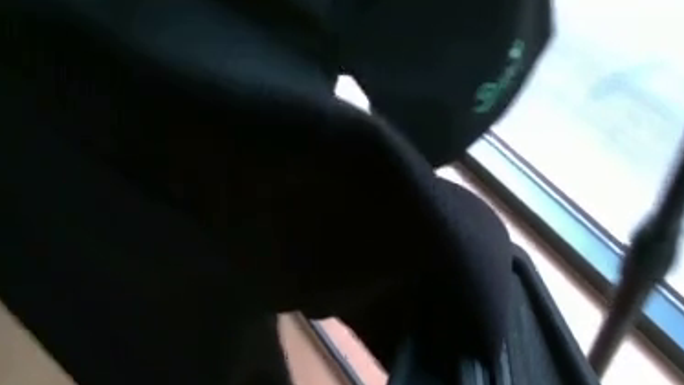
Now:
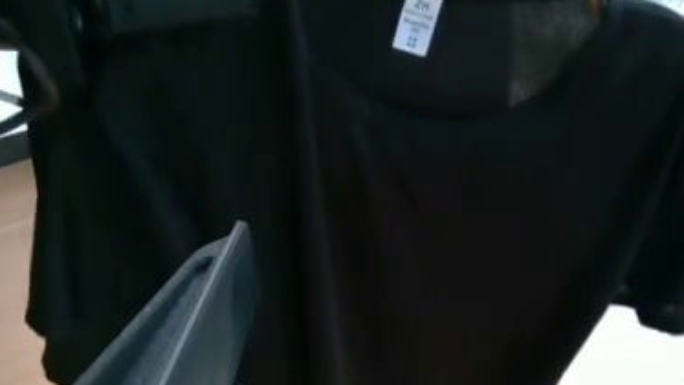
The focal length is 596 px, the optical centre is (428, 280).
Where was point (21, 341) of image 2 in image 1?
hidden
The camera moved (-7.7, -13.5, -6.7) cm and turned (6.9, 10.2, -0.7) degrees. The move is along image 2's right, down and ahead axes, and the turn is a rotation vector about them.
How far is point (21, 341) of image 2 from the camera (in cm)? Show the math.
In image 1: hidden, so can't triangulate
Depth by eye ≈ 128.1 cm
